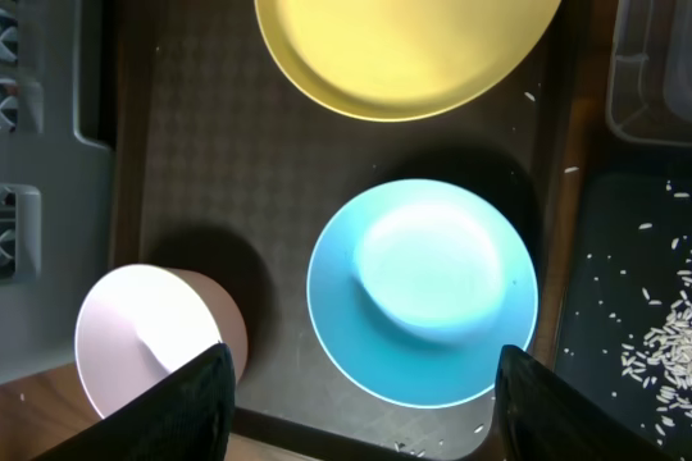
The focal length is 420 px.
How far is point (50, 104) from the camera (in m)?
0.274
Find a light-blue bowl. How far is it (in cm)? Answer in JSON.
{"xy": [422, 283], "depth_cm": 26.0}
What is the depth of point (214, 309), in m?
0.262
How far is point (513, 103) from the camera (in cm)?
24.1
